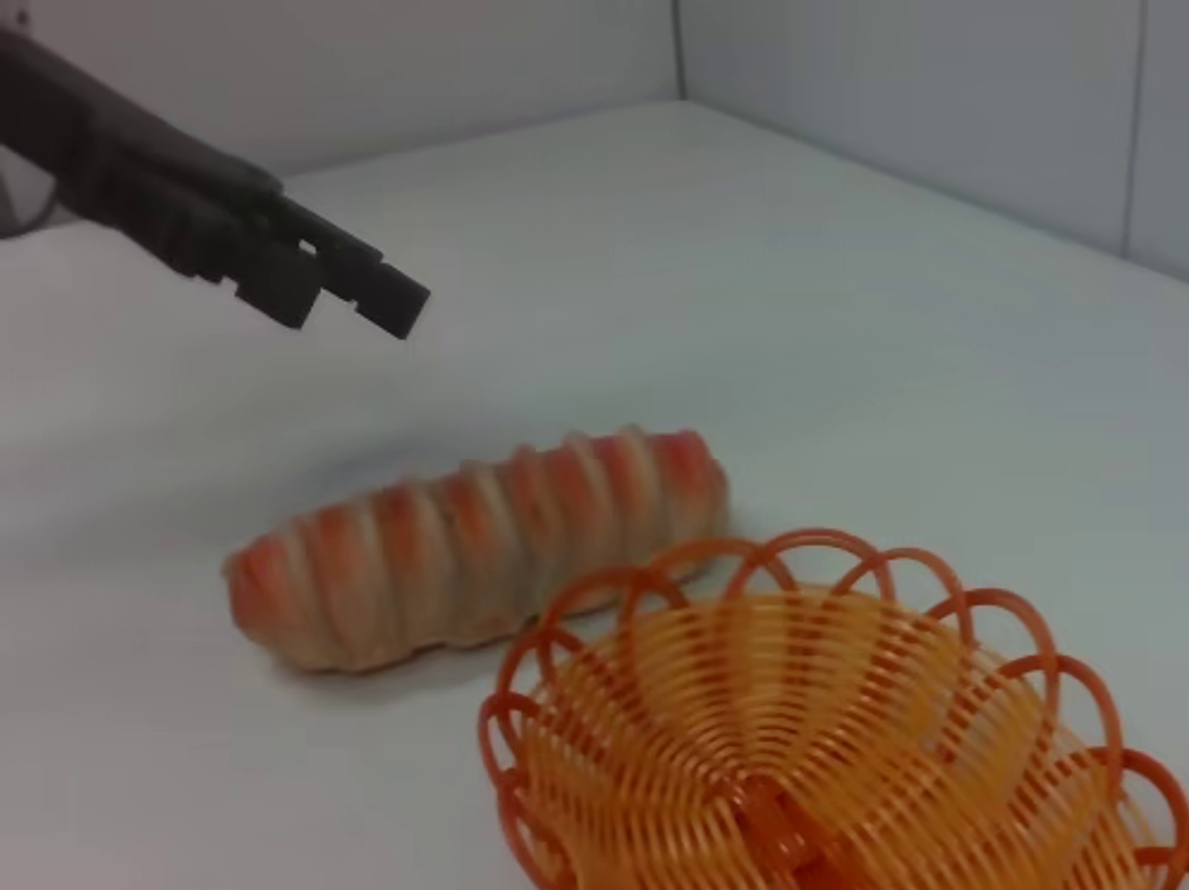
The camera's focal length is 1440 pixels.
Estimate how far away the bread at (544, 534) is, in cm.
40.8
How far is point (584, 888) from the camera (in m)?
0.283
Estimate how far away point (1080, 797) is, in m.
0.303
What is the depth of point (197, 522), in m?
0.497
